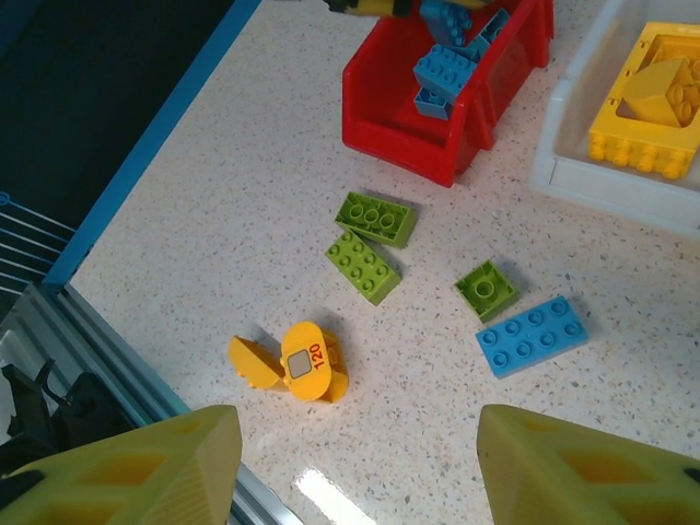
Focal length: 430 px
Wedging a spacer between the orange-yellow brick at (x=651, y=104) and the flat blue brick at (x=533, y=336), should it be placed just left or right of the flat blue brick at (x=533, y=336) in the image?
Right
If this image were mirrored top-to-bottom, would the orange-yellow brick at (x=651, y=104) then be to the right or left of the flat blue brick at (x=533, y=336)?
Right
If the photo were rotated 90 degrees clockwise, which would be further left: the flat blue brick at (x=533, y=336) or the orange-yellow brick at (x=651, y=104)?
The flat blue brick
